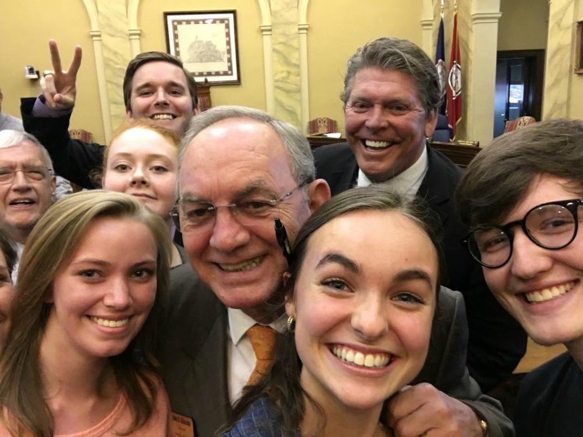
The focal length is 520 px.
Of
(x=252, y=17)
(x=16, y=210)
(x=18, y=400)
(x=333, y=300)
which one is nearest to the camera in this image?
(x=333, y=300)

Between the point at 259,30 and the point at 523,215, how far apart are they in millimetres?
8076

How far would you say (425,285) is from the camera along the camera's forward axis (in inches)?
43.1

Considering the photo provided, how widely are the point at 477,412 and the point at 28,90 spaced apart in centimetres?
896

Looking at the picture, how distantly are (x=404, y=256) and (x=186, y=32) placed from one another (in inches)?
323

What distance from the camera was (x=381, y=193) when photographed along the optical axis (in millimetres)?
1223

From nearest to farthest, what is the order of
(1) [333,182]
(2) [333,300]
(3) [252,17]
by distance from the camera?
1. (2) [333,300]
2. (1) [333,182]
3. (3) [252,17]

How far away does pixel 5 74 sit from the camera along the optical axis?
331 inches

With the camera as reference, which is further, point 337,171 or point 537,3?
point 537,3

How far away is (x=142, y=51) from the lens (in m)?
8.53

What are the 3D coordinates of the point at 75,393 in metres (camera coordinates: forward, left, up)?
(1.42, 0.59, -0.48)

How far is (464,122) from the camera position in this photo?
25.1 ft

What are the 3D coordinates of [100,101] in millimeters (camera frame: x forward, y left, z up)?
(8680, 3210, 1955)

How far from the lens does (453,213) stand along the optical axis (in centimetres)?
210

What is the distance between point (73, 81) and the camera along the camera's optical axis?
2682mm

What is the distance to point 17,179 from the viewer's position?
2.21m

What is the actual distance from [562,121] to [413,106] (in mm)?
904

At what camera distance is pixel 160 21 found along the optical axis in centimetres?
848

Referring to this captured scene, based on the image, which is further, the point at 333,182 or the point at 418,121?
the point at 333,182

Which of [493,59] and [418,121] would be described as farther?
[493,59]

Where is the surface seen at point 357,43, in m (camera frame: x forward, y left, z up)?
(8.77, -1.11, 2.96)

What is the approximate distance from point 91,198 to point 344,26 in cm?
803

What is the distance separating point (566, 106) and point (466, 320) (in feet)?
17.5
